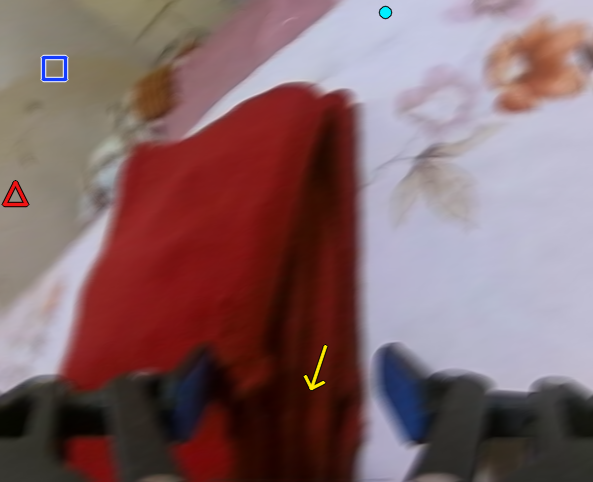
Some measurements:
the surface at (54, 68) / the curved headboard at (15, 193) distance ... 0.74 m
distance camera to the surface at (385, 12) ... 0.28 m
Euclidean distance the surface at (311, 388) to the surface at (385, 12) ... 0.25 m
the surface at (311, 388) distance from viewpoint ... 0.14 m
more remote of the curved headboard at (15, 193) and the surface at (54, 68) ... the surface at (54, 68)
